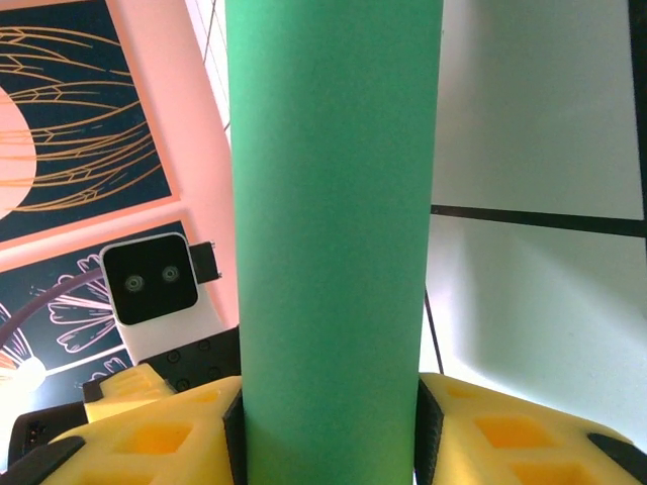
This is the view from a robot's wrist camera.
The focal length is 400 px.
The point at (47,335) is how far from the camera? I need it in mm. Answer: 618
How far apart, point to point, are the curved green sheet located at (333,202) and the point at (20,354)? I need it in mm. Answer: 741
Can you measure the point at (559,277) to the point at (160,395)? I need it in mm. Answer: 131
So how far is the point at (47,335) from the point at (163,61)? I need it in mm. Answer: 467
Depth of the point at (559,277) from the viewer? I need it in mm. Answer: 110
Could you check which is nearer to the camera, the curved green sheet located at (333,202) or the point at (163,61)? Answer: curved green sheet located at (333,202)
